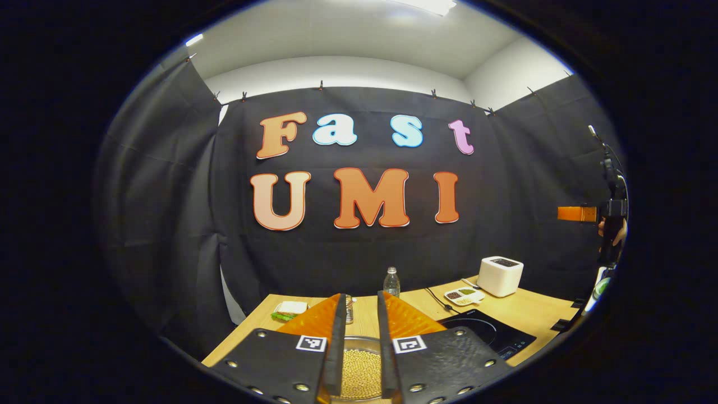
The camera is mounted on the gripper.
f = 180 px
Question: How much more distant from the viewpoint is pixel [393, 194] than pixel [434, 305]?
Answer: 28.5 cm

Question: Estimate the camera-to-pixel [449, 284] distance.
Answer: 77.1 cm

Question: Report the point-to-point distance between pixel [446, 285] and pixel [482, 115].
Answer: 142.6 cm

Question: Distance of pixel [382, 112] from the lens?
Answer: 92.6 cm

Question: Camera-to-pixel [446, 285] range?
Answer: 77.2 cm

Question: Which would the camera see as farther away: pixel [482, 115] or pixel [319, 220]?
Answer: pixel [482, 115]

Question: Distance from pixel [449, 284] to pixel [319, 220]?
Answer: 77.8 cm

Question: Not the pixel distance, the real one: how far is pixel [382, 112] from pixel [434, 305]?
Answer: 116.6 cm

